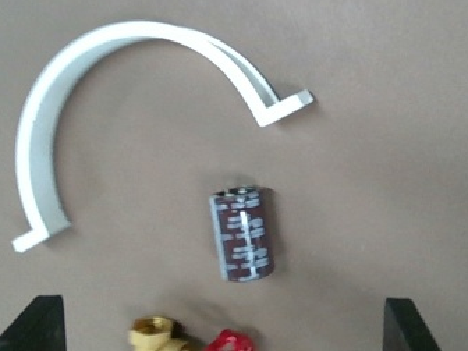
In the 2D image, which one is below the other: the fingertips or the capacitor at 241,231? The fingertips
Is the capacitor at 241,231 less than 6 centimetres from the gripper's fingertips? No
